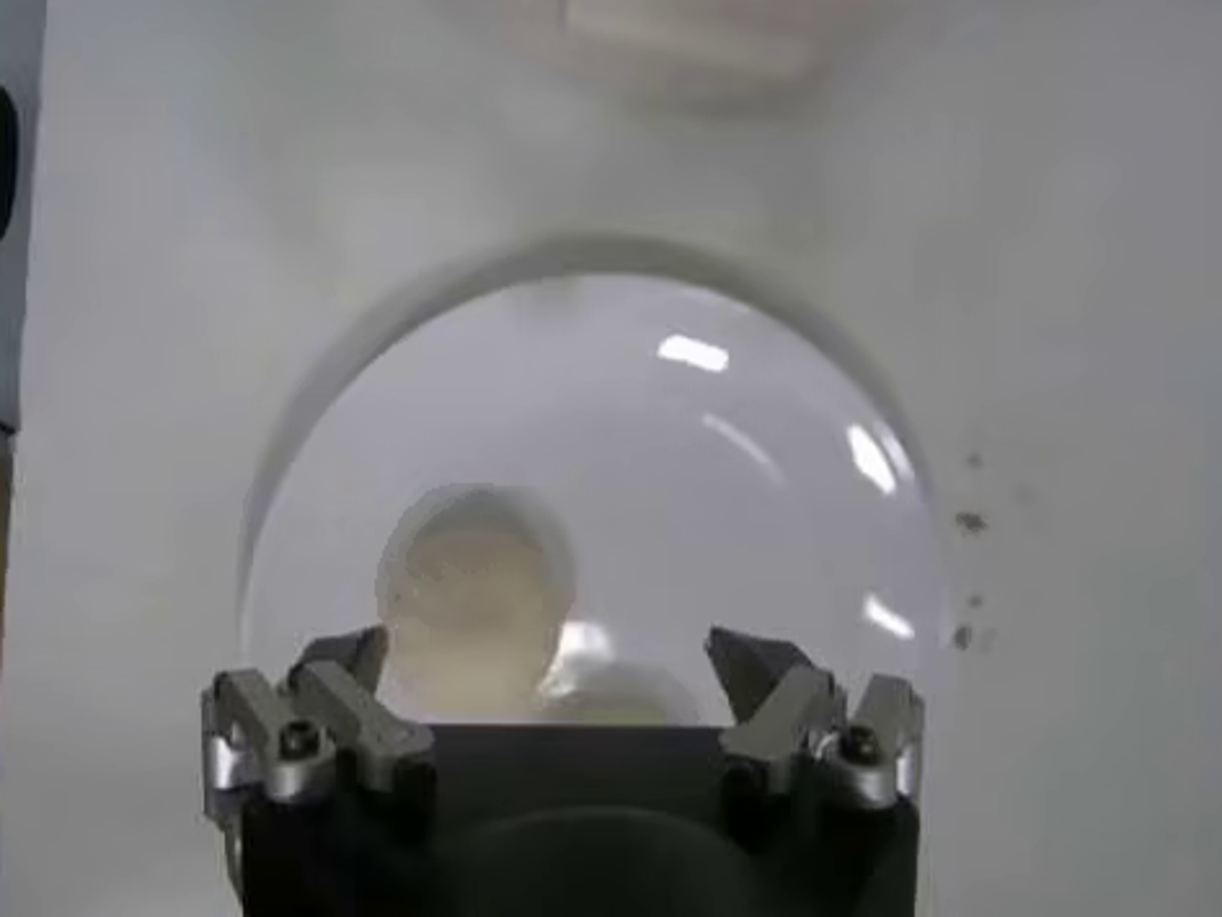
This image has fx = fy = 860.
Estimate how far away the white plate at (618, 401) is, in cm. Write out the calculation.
True size ~ 28.9 cm
Edges: (274, 494), (925, 503)
Size in pixels = sqrt((925 - 274)**2 + (503 - 494)**2) = 651 px
Depth = focal length * true size / size in pixels = 860 * 28.9 / 651 = 38.2 cm
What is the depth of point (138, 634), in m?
0.367
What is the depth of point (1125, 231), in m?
0.435
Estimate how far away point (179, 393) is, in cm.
37.1
